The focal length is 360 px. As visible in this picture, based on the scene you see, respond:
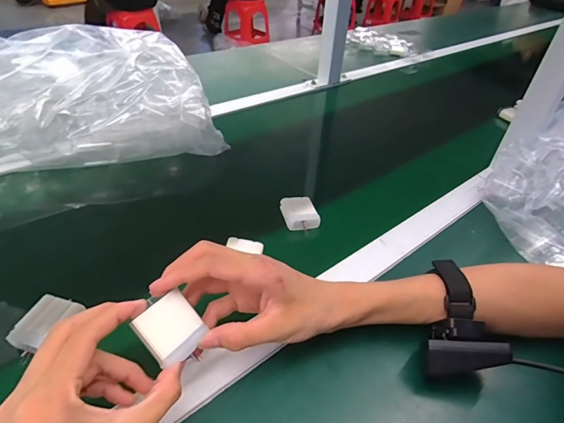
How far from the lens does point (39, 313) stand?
33.8 cm

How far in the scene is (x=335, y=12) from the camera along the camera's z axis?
2.394ft

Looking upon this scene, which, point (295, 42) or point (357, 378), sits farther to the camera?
point (295, 42)

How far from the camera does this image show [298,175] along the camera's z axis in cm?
90.1

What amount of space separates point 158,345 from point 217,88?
0.690 metres

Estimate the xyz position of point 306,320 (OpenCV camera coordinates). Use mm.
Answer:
(20, 89, 290)

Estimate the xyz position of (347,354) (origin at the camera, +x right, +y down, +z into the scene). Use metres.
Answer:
(0.061, 0.133, 0.330)

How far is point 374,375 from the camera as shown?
31.9cm

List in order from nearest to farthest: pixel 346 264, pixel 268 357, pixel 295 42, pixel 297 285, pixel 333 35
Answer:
pixel 297 285, pixel 268 357, pixel 346 264, pixel 333 35, pixel 295 42

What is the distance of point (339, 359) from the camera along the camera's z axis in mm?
327

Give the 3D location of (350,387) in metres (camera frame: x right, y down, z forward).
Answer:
(0.060, 0.153, 0.310)

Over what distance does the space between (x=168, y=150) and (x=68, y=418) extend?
1.405 feet

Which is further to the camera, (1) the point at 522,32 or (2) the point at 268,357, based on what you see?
(1) the point at 522,32

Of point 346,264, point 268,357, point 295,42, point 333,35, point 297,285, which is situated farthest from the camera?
point 295,42

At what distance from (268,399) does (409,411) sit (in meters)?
0.120

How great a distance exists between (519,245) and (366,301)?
0.906 ft

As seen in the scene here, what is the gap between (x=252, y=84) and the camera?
85.4cm

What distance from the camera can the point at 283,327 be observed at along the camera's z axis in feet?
0.928

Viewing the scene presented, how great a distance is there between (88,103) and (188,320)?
1.383ft

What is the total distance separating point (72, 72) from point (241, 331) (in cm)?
57.7

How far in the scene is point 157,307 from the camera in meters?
0.272

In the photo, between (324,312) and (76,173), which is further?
(76,173)

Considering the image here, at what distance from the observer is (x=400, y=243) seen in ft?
1.457
